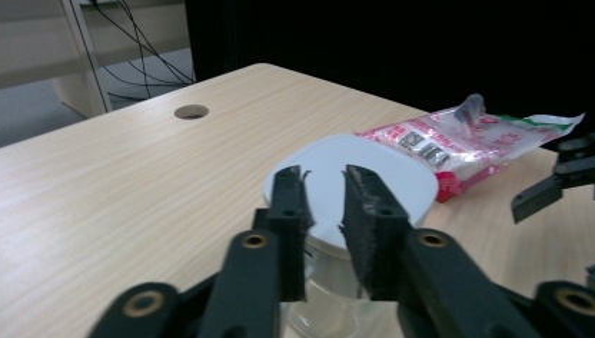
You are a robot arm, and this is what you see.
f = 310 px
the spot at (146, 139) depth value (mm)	398
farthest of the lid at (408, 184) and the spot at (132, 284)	spot at (132, 284)
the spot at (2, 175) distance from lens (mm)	327
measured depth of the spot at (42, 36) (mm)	1337
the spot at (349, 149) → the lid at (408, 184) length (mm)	39
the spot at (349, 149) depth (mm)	182
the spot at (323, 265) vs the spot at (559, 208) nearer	spot at (323, 265)
